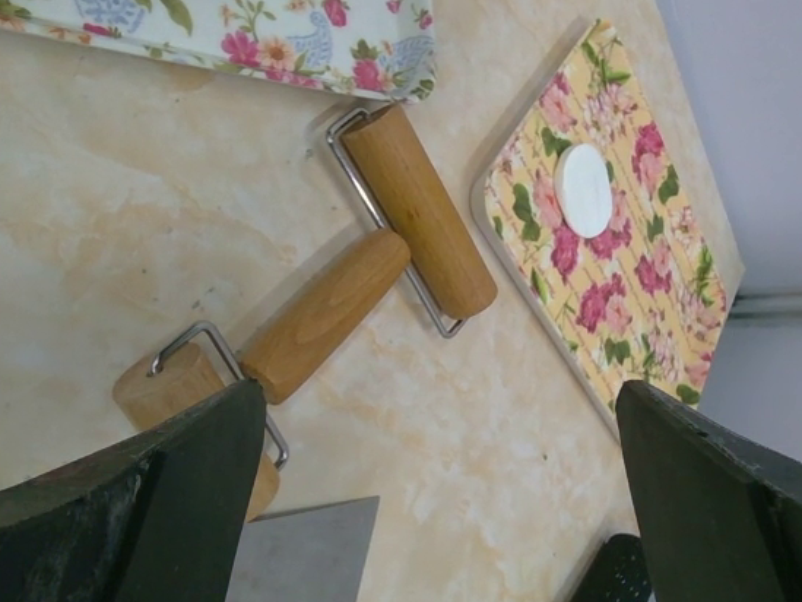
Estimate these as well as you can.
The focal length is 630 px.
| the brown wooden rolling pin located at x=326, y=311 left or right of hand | Left. |
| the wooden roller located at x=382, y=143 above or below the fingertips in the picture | Above. |
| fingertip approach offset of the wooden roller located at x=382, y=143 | 15 cm. |
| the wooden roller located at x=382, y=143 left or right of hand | Left. |
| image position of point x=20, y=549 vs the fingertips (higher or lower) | Lower. |
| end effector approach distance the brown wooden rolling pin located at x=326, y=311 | 8 cm. |
